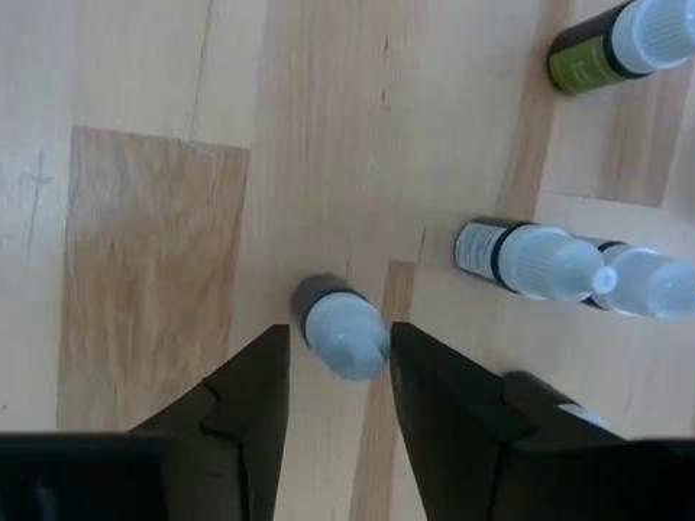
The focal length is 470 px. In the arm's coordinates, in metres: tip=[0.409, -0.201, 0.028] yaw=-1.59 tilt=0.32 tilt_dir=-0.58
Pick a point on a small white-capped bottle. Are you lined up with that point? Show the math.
Small white-capped bottle: at (663, 291)
Going straight down, the gripper lands at: (344, 346)
Offset right in the image ≈ 0.071 m
Offset up in the image ≈ 0.012 m
Image right, in the arm's axes = (cos(yaw), sin(yaw)) = (cos(-1.59), sin(-1.59)) = (-0.019, -1.000)
Image up, in the arm's axes = (-sin(yaw), cos(yaw)) = (1.000, -0.019)
Move = offset right × image right + offset up × image up = 0.071 × (-0.019, -1.000) + 0.012 × (1.000, -0.019) = (0.011, -0.071) m
Target = tip + move = (0.409, -0.201) + (0.011, -0.071) = (0.420, -0.272) m
Distance to move = √(0.011² + (-0.071)²) = 0.072 m
Lined up (within 0.02 m)? 0.072 ≥ 0.02, so no
